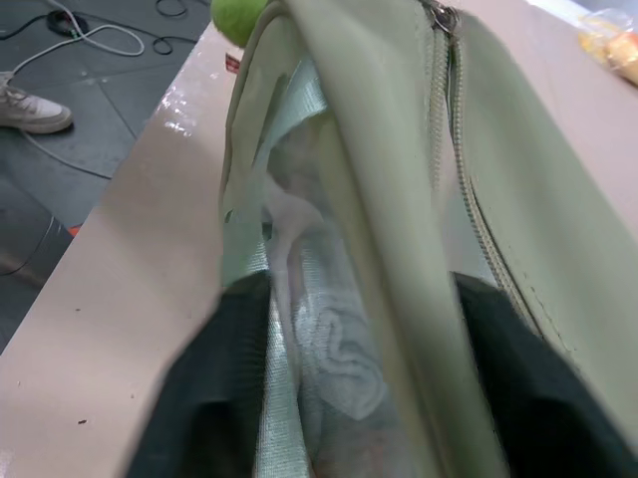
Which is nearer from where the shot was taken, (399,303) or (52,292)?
(399,303)

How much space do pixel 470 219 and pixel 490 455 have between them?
0.188ft

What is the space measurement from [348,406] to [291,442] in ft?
0.055

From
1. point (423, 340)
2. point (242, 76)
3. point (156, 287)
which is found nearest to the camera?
point (423, 340)

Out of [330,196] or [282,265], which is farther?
[282,265]

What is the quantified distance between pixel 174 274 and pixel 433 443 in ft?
0.564

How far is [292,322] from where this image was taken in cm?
11.3

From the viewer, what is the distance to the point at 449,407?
68mm

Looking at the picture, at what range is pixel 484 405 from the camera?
6.8cm

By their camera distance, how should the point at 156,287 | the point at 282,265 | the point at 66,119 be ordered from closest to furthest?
the point at 282,265
the point at 156,287
the point at 66,119

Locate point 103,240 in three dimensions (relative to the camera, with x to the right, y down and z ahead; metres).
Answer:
(-0.112, 0.000, 0.208)

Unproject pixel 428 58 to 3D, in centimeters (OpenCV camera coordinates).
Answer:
(3.1, -5.0, 10.7)

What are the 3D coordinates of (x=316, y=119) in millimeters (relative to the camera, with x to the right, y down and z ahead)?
(0, -29, 96)

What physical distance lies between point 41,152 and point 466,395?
123.5 centimetres

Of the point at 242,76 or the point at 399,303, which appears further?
the point at 242,76

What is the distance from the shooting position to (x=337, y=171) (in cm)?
9.0

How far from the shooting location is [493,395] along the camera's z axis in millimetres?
67

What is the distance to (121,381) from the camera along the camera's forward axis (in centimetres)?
17.8

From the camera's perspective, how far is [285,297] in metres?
0.117

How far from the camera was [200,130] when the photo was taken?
0.882 feet

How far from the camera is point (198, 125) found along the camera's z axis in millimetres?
270

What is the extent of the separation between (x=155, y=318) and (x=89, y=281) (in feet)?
0.122

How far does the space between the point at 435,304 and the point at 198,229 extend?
0.183 metres
